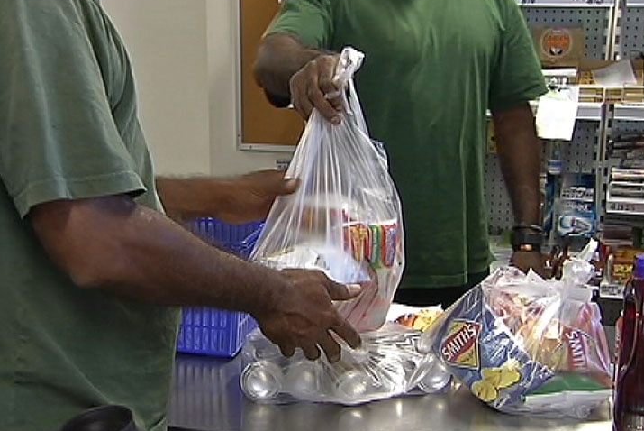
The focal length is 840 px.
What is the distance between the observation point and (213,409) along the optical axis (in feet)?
4.07

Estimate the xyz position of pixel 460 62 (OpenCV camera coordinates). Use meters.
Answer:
(0.34, -0.37, 2.02)

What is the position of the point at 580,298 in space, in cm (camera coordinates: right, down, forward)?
(38, 12, 123)

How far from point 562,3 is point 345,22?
967mm

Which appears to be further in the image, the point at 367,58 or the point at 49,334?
the point at 367,58

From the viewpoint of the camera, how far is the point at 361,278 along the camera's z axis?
127 cm

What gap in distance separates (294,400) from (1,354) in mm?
488

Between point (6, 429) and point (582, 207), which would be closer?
point (6, 429)

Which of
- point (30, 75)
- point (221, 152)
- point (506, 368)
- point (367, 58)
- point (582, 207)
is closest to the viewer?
point (30, 75)

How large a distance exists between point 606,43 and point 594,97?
345 mm

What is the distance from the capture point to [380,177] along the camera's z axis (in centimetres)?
141

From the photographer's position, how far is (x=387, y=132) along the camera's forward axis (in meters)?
2.00

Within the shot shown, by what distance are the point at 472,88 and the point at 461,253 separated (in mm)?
406

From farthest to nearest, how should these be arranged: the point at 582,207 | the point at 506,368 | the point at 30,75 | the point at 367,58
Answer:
the point at 582,207 → the point at 367,58 → the point at 506,368 → the point at 30,75

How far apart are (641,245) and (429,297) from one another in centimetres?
133

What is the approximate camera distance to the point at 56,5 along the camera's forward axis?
2.72 feet

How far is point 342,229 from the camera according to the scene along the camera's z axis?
1.29m

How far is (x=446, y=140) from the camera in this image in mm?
2011

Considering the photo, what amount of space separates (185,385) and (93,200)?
1.83 ft

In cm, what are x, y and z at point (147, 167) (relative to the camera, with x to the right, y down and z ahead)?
(-21, -6, 102)

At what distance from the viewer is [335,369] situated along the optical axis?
1.25m

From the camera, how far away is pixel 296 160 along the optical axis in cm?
137

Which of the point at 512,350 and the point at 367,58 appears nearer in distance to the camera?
the point at 512,350
